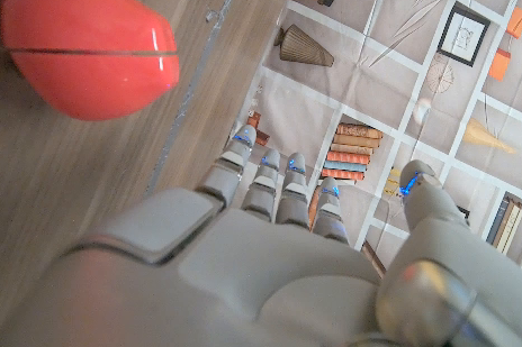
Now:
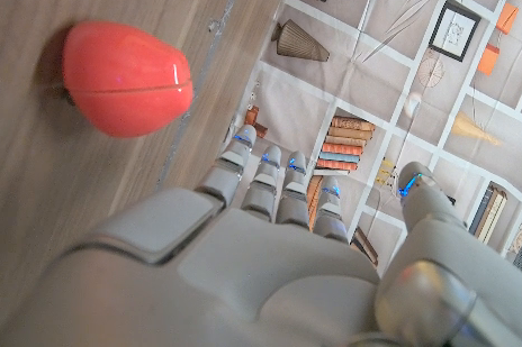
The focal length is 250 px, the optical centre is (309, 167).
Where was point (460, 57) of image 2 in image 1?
[470, 62]
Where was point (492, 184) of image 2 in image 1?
[507, 195]
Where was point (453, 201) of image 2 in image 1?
[467, 213]
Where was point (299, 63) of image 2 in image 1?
[303, 68]
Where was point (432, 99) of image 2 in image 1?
[442, 105]
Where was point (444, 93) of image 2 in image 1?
[455, 99]
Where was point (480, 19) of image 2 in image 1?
[490, 23]
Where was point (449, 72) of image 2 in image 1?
[459, 77]
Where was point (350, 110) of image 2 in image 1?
[356, 117]
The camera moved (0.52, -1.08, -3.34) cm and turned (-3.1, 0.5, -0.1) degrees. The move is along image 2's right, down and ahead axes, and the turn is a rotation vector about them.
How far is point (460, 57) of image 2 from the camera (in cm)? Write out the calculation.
In image 1: (470, 62)
Lens distortion: small, but non-square pixels can throw off triangulation
Estimated depth ≈ 61.8 cm
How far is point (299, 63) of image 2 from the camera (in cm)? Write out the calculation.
In image 1: (303, 68)
Lens distortion: small, but non-square pixels can throw off triangulation
Estimated depth ≈ 58.2 cm
